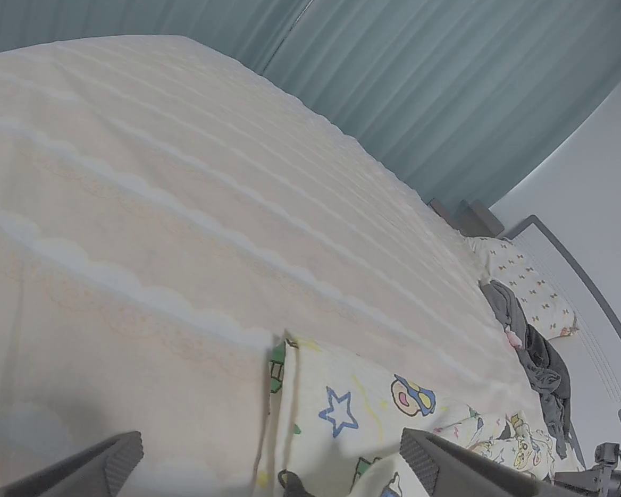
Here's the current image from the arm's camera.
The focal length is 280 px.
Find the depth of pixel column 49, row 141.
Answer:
Around 14.3 cm.
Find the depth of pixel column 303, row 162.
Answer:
Around 44.8 cm.
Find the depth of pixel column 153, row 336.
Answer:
Around 10.7 cm.
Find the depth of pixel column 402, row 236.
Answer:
Around 53.7 cm.
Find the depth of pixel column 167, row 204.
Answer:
Around 17.6 cm.
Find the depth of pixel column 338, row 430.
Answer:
Around 11.4 cm.
